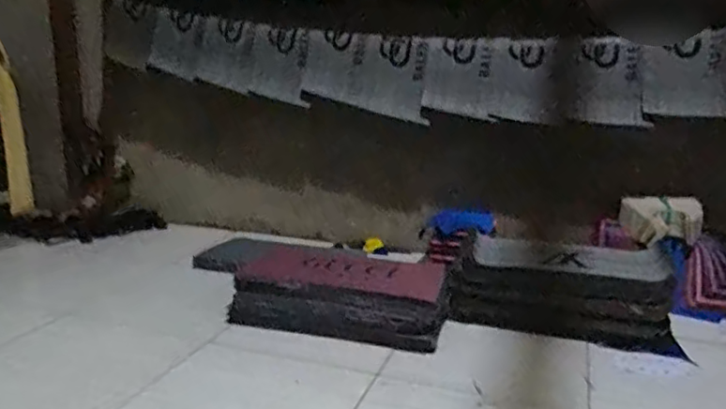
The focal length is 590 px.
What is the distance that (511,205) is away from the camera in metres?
1.910

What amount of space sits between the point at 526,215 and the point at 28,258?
5.293ft

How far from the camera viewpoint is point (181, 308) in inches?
64.03

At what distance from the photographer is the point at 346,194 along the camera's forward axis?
7.078ft

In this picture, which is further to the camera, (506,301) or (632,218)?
(632,218)

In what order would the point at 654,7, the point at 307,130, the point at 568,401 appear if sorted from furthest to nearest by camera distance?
the point at 307,130 > the point at 654,7 > the point at 568,401

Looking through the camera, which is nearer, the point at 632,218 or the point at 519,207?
the point at 632,218

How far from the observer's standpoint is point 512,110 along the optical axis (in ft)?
5.803

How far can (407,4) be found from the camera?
1741mm

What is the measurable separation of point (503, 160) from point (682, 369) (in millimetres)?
814

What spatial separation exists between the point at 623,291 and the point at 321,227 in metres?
1.160

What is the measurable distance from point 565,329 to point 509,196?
61.9 centimetres

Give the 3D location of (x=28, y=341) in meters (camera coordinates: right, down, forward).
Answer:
(-0.761, 0.313, 1.345)

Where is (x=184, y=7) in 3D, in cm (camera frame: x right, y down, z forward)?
(-58.7, -64.5, 194.1)

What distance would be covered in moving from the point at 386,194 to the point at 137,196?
3.371 ft

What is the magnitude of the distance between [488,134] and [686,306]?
0.721 meters

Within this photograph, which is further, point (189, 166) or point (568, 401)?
point (189, 166)

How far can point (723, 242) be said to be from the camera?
1.521 metres

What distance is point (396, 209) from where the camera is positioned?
6.791ft

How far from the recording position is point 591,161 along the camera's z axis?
178.6 centimetres

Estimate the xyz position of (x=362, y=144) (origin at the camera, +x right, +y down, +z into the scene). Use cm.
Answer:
(-0.2, -20.6, 204.9)

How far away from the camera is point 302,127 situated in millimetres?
2152

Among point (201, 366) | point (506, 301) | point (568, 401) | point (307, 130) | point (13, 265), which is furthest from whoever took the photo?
point (307, 130)
